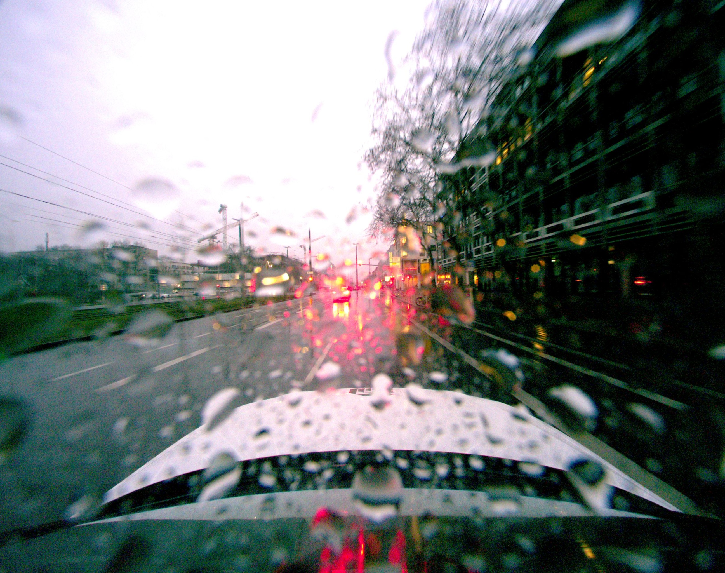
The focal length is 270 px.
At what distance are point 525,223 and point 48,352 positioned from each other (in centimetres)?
3000

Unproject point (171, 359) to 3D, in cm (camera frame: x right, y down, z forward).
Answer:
(-422, 158, 585)

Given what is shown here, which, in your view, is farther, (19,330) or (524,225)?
(524,225)

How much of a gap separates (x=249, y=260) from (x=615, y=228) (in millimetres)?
26737

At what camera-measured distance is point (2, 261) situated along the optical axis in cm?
1577

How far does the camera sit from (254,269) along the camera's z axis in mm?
25639

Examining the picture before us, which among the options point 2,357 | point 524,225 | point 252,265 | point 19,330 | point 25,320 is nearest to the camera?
point 2,357

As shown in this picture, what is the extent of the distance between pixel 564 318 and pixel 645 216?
7502mm

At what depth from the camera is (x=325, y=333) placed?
8.75 m

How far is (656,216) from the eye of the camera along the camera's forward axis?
40.6ft

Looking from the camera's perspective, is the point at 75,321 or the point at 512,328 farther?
the point at 75,321

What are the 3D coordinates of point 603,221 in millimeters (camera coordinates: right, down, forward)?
(13020, -3457, 14955)

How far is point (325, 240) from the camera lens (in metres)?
50.9

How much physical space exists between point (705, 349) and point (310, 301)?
160ft

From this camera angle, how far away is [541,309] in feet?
41.2

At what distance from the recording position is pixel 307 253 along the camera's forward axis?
5057cm

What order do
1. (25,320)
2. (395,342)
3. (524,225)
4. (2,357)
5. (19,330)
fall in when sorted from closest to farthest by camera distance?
(2,357)
(19,330)
(25,320)
(524,225)
(395,342)

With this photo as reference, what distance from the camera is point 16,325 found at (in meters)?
12.1

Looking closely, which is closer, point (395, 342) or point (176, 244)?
point (176, 244)

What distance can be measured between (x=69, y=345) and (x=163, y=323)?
3785 millimetres

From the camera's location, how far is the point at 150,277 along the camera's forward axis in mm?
52538

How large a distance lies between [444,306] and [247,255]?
18.1 metres

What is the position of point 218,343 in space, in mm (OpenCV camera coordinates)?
(-4131, 1605, 7538)
